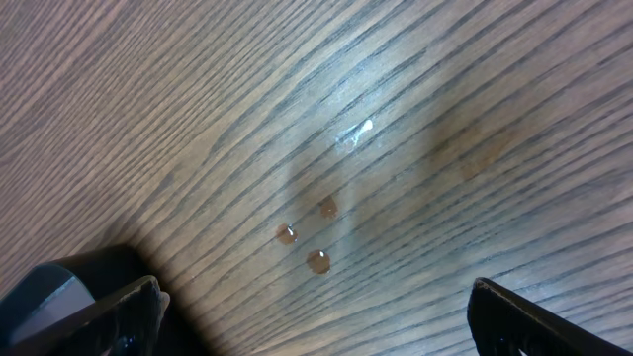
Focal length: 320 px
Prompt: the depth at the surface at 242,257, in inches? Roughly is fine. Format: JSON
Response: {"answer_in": 7}

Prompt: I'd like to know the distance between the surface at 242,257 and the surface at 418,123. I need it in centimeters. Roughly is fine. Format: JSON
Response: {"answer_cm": 12}

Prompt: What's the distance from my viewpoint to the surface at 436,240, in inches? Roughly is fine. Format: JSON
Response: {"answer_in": 6}

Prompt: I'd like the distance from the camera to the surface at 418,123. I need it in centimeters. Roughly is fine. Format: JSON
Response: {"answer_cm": 15}

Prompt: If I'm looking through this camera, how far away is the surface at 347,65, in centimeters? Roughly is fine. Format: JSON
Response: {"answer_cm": 15}

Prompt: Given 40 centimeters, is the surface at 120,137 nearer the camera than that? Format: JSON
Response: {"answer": true}

